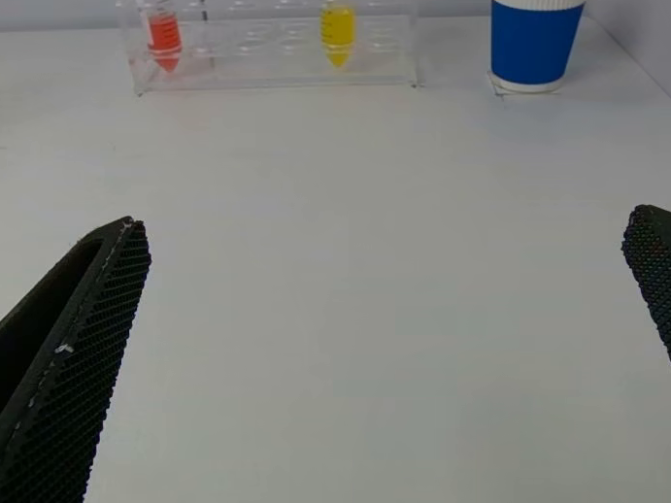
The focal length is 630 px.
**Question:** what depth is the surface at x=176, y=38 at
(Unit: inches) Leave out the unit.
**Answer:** 20.5

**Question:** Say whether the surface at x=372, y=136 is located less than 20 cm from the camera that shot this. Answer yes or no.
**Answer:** no

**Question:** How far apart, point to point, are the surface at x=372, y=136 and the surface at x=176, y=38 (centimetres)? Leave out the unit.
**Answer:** 19.3

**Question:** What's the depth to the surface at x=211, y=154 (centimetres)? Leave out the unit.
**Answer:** 44.3

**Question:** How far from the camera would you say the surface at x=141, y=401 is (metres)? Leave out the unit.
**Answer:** 0.273

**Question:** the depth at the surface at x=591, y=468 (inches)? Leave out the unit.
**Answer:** 9.4

